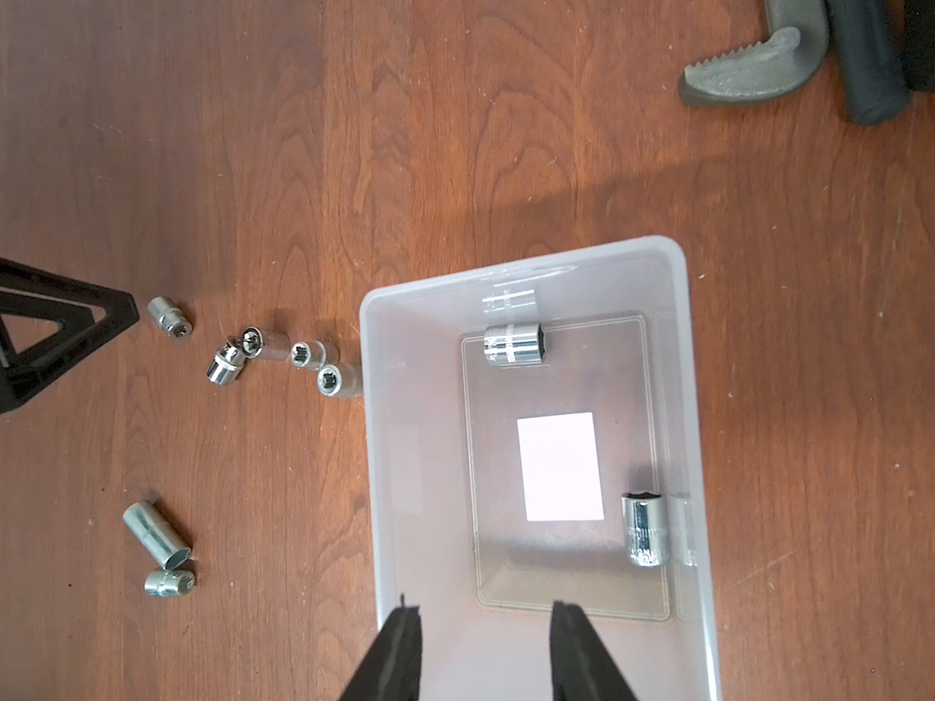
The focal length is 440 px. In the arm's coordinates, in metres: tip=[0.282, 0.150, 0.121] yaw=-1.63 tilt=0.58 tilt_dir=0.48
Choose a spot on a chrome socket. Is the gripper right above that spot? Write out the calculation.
Chrome socket: at (168, 316)
Spot straight below the gripper: (568, 510)
Gap right in the picture: about -0.253 m
Gap up in the picture: about 0.094 m
Picture right, in the arm's axes = (cos(yaw), sin(yaw)) = (cos(-1.63), sin(-1.63)) = (-0.059, -0.998)
Picture up, in the arm's axes = (-sin(yaw), cos(yaw)) = (0.998, -0.059)
Move = gap right * picture right + gap up * picture up = -0.253 * (-0.059, -0.998) + 0.094 * (0.998, -0.059) = (0.109, 0.247) m
New position = tip + move = (0.282, 0.150) + (0.109, 0.247) = (0.391, 0.397) m
Distance to move = sqrt(0.109^2 + 0.247^2) = 0.270 m
Lined up (within 0.02 m)? 0.270 >= 0.02, so no
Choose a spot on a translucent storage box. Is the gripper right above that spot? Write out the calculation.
Translucent storage box: at (512, 454)
Spot straight below the gripper: (568, 510)
Gap right in the picture: about -0.027 m
Gap up in the picture: about 0.022 m
Picture right, in the arm's axes = (cos(yaw), sin(yaw)) = (cos(-1.63), sin(-1.63)) = (-0.059, -0.998)
Picture up, in the arm's axes = (-sin(yaw), cos(yaw)) = (0.998, -0.059)
Move = gap right * picture right + gap up * picture up = -0.027 * (-0.059, -0.998) + 0.022 * (0.998, -0.059) = (0.024, 0.026) m
New position = tip + move = (0.282, 0.150) + (0.024, 0.026) = (0.306, 0.176) m
Distance to move = sqrt(0.024^2 + 0.026^2) = 0.035 m
Lined up (within 0.02 m)? 0.035 >= 0.02, so no
